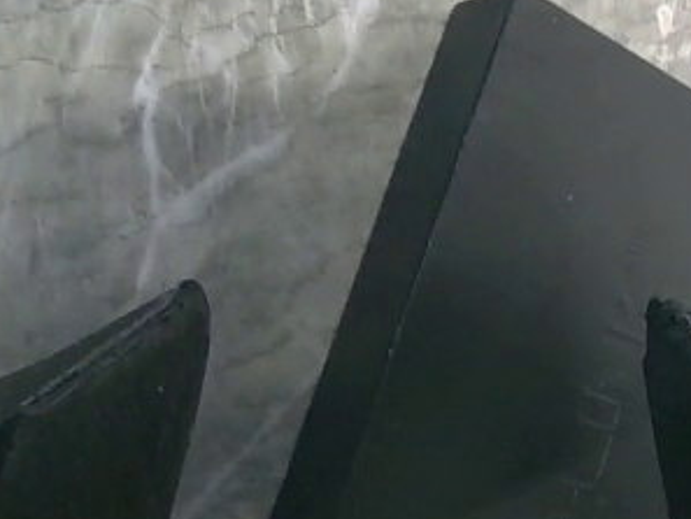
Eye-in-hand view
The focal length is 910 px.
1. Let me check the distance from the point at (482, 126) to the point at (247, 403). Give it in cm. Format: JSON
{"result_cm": 6.9}
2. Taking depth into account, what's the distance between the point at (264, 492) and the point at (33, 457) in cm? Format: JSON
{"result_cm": 9.1}
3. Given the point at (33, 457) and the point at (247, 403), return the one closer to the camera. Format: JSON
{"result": "point at (33, 457)"}
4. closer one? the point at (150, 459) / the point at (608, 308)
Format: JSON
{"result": "point at (150, 459)"}
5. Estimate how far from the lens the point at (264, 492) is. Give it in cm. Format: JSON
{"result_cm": 18.2}
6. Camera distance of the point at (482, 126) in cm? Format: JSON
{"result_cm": 16.5}
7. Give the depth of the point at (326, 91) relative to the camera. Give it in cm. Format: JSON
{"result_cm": 18.0}
